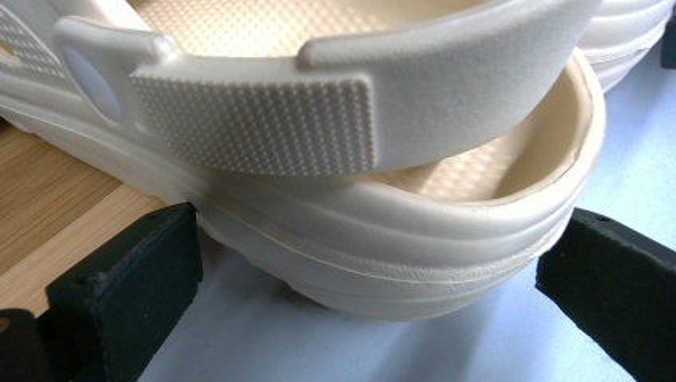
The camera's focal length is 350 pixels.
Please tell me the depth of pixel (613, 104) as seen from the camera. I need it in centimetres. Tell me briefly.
Close to 16.1 cm.
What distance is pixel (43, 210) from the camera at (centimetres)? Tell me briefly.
It's roughly 12.0 cm from the lens.
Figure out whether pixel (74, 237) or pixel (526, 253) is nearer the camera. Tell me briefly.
Pixel (526, 253) is nearer the lens.
